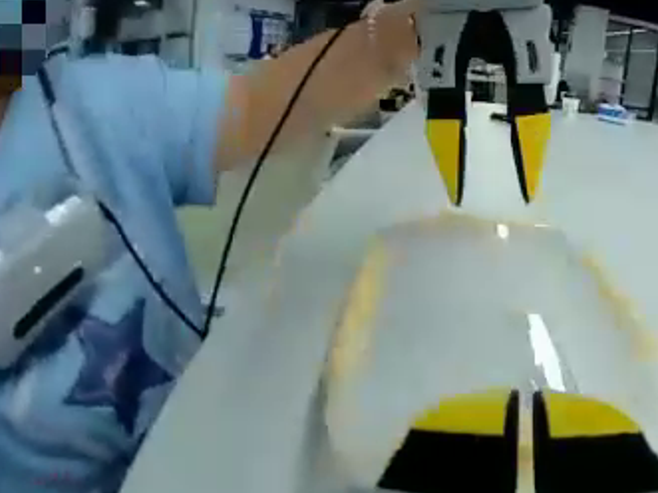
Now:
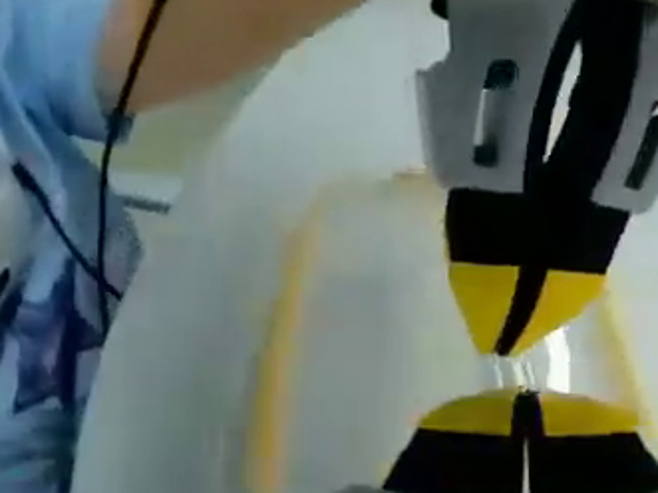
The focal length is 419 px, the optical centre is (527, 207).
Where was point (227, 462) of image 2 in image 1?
[293, 406]
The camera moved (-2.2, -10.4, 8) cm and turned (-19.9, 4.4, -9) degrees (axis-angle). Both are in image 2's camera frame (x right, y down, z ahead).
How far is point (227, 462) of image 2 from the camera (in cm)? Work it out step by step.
Match in image 1: (293, 406)
Lens distortion: too large to triangulate
Depth ≈ 13.7 cm
